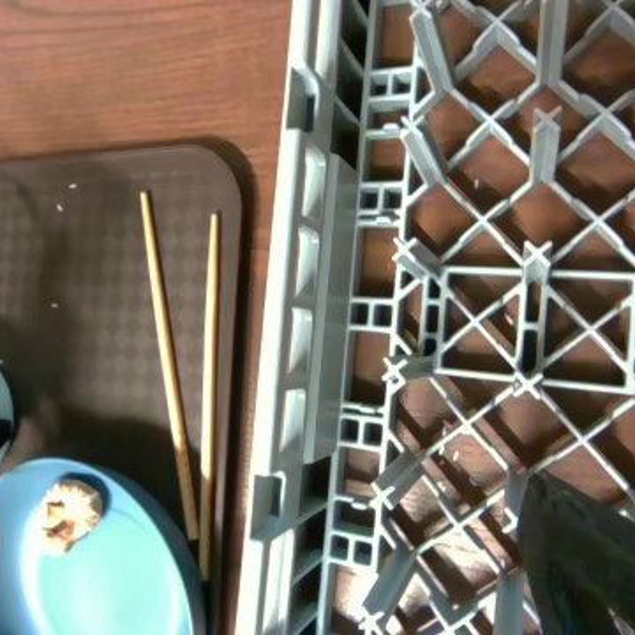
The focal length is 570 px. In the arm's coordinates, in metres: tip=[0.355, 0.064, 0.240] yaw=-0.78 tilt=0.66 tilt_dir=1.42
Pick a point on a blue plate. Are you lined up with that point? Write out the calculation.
Blue plate: at (120, 584)
Where the gripper would land, going straight down: (445, 415)
Error right in the image ≈ -0.217 m
Error up in the image ≈ -0.126 m
Image right, in the arm's axes = (cos(yaw), sin(yaw)) = (cos(-0.78), sin(-0.78)) = (0.711, -0.703)
Image up, in the arm's axes = (-sin(yaw), cos(yaw)) = (0.703, 0.711)
Move = error right × image right + error up × image up = -0.217 × (0.711, -0.703) + (-0.126) × (0.703, 0.711) = (-0.243, 0.063) m
New position = tip + move = (0.355, 0.064) + (-0.243, 0.063) = (0.112, 0.127) m
Length of the move = √((-0.243)² + 0.063²) = 0.251 m
Lined up (within 0.02 m)? 0.251 ≥ 0.02, so no
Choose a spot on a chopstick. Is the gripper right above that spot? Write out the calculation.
Chopstick: at (145, 194)
Where the gripper would land, going straight down: (445, 415)
Error right in the image ≈ -0.199 m
Error up in the image ≈ 0.145 m
Image right, in the arm's axes = (cos(yaw), sin(yaw)) = (cos(-0.78), sin(-0.78)) = (0.711, -0.703)
Image up, in the arm's axes = (-sin(yaw), cos(yaw)) = (0.703, 0.711)
Move = error right × image right + error up × image up = -0.199 × (0.711, -0.703) + 0.145 × (0.703, 0.711) = (-0.040, 0.243) m
New position = tip + move = (0.355, 0.064) + (-0.040, 0.243) = (0.315, 0.307) m
Length of the move = √((-0.040)² + 0.243²) = 0.246 m
Lined up (within 0.02 m)? 0.246 ≥ 0.02, so no
